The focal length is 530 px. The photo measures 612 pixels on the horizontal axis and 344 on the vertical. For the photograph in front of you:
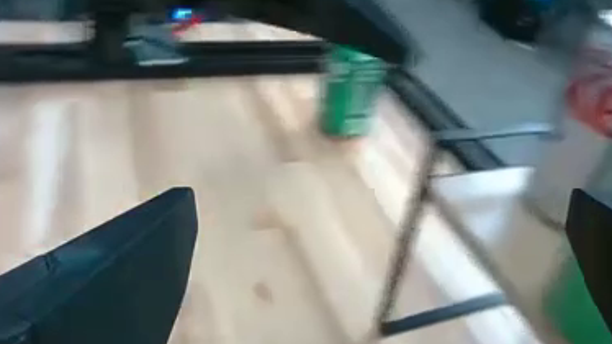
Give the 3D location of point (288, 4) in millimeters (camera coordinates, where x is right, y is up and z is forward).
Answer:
(-6, 61, 190)

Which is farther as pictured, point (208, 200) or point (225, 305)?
point (208, 200)

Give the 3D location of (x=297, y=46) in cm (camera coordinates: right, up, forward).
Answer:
(-1.2, 18.8, 79.0)

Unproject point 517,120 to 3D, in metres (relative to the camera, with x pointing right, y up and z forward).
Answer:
(1.010, 0.244, 2.448)

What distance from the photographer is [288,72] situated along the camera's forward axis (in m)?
0.754

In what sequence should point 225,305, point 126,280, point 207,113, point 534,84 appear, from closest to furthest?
point 126,280, point 225,305, point 207,113, point 534,84

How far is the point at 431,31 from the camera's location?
3264 millimetres

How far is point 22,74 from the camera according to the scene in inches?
24.97

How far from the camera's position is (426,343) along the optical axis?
41.3 centimetres

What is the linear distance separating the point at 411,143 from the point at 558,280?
1.319ft

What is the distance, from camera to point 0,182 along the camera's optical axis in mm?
500

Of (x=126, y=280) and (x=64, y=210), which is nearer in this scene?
(x=126, y=280)

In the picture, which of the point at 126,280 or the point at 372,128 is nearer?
the point at 126,280

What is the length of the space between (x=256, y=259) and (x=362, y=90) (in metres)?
0.230

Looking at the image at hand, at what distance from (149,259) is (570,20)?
3911mm

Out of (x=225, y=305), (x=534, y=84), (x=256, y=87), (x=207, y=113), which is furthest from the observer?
(x=534, y=84)

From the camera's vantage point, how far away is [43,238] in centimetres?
45.4

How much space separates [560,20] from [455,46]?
2.916 ft

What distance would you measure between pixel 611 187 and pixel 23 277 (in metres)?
0.210

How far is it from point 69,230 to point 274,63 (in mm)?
375

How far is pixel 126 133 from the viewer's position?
58.7 centimetres

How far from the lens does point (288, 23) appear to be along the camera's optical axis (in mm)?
199

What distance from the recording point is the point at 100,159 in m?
0.544
